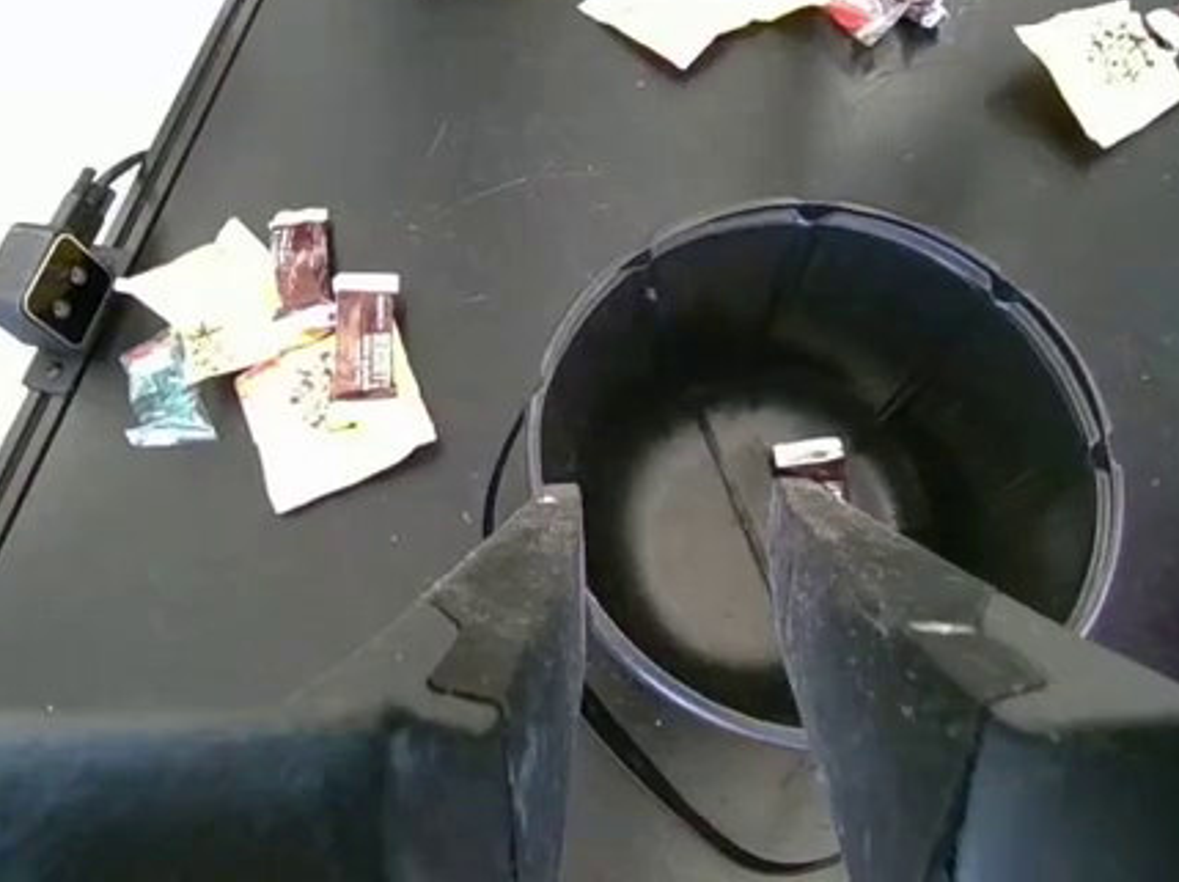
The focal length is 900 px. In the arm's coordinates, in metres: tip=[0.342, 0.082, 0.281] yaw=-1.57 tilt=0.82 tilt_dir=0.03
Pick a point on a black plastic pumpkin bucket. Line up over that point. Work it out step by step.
Black plastic pumpkin bucket: at (938, 366)
Where the gripper would land: (640, 694)
Offset right in the image ≈ 0.120 m
Offset up in the image ≈ 0.127 m
Image right, in the arm's axes = (cos(yaw), sin(yaw)) = (cos(-1.57), sin(-1.57)) = (0.001, -1.000)
Image up, in the arm's axes = (-sin(yaw), cos(yaw)) = (1.000, 0.001)
Move = offset right * image right + offset up * image up = 0.120 * (0.001, -1.000) + 0.127 * (1.000, 0.001) = (0.127, -0.120) m
New position = tip + move = (0.342, 0.082) + (0.127, -0.120) = (0.469, -0.038) m
Length of the move = sqrt(0.127^2 + (-0.120)^2) = 0.175 m
Already lined up (within 0.02 m)? 0.175 >= 0.02, so no
